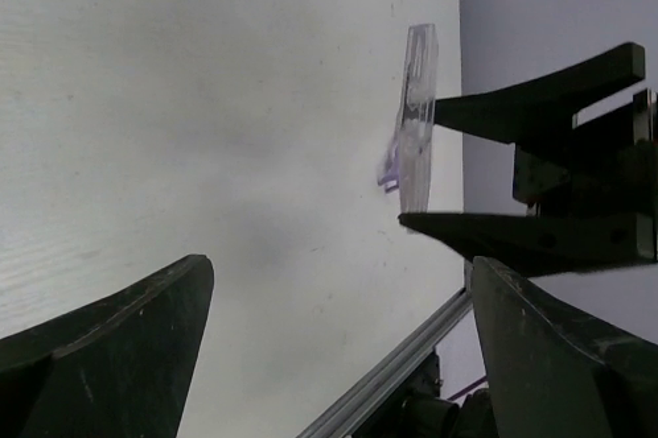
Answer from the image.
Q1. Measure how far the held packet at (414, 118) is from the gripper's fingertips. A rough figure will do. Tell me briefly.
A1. Around 5 inches, I'd say.

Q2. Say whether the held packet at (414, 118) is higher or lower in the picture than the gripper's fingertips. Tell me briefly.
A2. In the picture, the held packet at (414, 118) appears higher than the gripper's fingertips.

